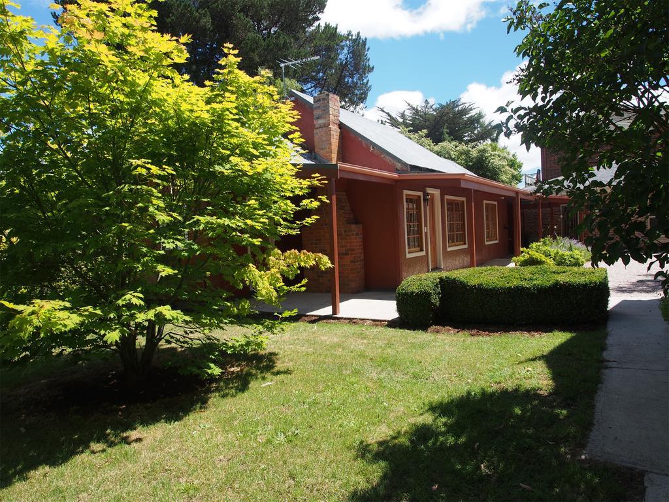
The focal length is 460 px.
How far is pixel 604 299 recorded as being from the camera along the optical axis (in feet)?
22.1

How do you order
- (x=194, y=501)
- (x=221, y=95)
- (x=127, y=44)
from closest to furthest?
(x=194, y=501), (x=127, y=44), (x=221, y=95)

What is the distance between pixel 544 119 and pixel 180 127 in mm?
3172

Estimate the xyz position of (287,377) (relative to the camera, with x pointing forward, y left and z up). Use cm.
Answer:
(520, 54, -144)

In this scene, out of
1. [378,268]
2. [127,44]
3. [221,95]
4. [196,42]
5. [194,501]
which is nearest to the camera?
[194,501]

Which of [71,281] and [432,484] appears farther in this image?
[71,281]

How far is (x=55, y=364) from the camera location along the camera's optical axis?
6355 mm

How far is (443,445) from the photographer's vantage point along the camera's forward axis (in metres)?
3.39

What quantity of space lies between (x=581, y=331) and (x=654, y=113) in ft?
14.3

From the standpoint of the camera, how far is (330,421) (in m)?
3.94

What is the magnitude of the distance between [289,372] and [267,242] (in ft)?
5.12

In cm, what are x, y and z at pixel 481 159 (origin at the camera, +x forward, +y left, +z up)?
(2778, -899, 556)

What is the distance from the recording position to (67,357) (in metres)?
6.52

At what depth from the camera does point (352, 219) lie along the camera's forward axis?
37.5 ft

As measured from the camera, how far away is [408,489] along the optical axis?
2.87m

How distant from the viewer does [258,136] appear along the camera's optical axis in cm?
478

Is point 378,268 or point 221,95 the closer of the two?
point 221,95

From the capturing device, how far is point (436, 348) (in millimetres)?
6109

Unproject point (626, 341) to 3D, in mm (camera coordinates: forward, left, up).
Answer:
(5766, -3695, -1146)

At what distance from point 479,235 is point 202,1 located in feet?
57.6

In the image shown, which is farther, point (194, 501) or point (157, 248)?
point (157, 248)

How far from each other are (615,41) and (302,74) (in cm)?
2518

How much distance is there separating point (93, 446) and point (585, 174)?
4.42 m
